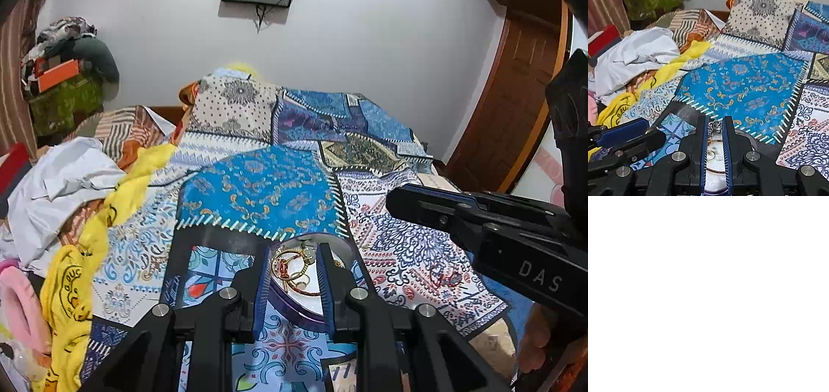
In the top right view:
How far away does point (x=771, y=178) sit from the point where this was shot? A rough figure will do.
I'd estimate 0.07 meters.

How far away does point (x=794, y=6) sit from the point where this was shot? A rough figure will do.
I'd estimate 0.53 meters.

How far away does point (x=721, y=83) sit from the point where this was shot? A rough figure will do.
I'd estimate 0.34 meters.

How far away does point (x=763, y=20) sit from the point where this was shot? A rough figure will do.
I'd estimate 0.52 meters.

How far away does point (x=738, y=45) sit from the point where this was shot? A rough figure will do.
I'd estimate 0.55 meters.

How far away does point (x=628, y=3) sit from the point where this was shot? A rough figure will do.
I'd estimate 1.40 meters.

